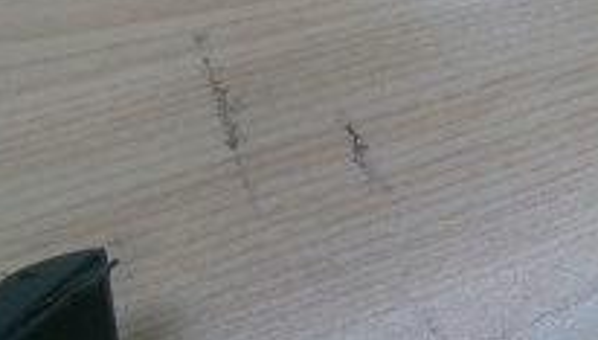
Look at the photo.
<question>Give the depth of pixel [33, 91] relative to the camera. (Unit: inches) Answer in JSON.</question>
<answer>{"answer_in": 5.1}</answer>
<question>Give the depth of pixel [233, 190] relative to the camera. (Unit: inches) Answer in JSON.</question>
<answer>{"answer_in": 4.5}</answer>
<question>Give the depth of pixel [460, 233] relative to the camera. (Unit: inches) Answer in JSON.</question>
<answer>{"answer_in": 4.2}</answer>
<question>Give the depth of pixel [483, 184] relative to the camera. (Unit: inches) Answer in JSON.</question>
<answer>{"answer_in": 4.3}</answer>
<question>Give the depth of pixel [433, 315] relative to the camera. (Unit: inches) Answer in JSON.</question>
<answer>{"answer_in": 3.9}</answer>
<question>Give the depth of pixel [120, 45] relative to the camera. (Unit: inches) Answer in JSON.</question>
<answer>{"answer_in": 5.3}</answer>
